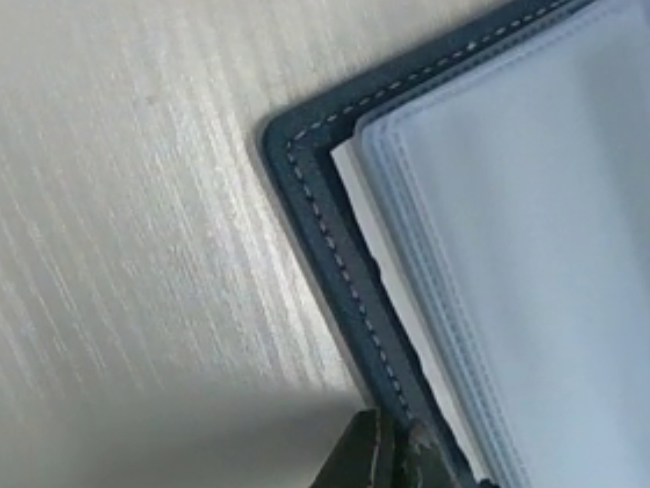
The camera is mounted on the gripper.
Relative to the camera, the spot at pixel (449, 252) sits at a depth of 5.7in.
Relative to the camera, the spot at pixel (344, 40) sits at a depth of 5.7in.
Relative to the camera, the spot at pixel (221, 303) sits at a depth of 5.5in.
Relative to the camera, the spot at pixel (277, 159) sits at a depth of 5.5in.
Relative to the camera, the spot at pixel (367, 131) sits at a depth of 5.5in.
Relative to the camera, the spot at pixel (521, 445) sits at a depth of 6.0in.
